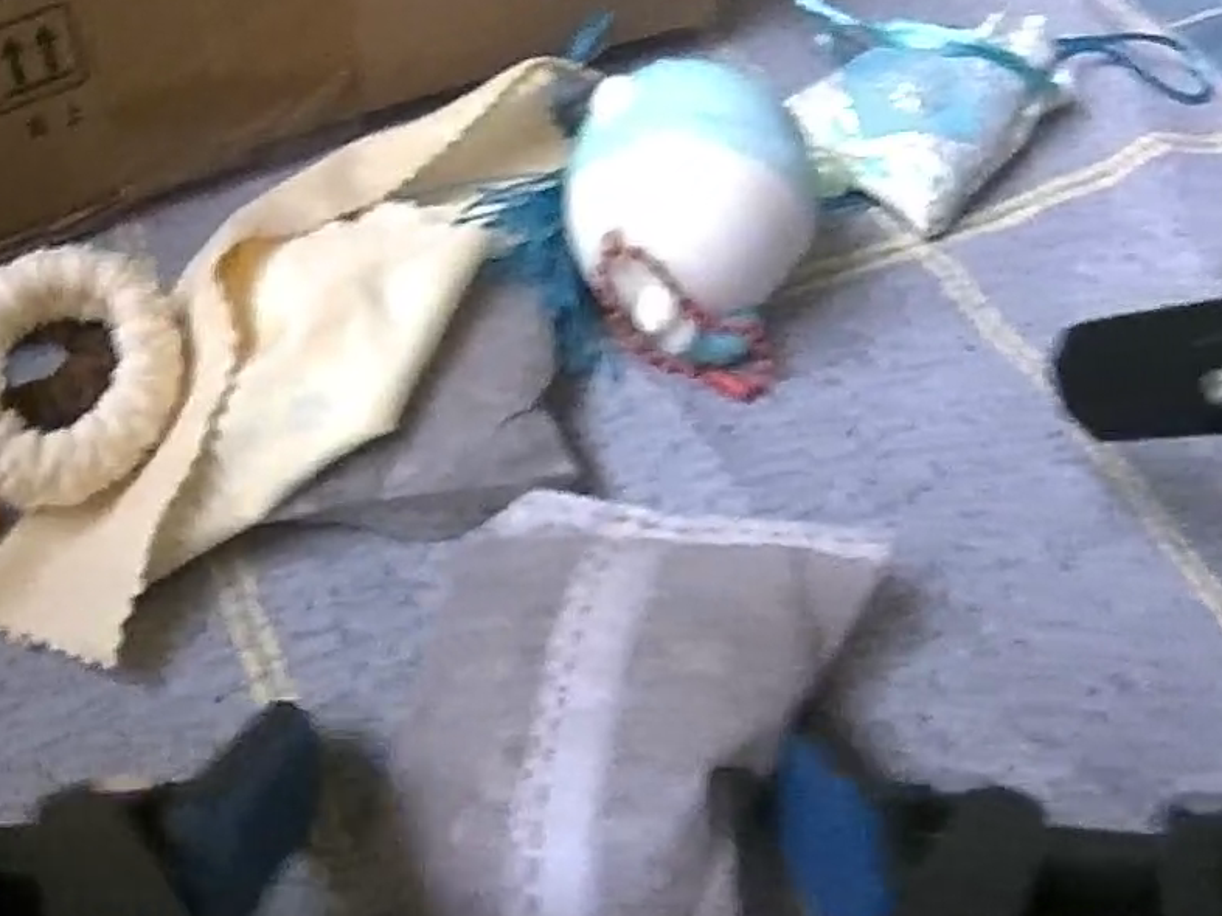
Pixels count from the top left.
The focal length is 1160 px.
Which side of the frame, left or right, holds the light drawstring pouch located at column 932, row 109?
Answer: right
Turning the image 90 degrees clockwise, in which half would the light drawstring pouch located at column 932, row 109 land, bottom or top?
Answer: bottom
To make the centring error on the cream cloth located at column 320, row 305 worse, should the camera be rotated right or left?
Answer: right
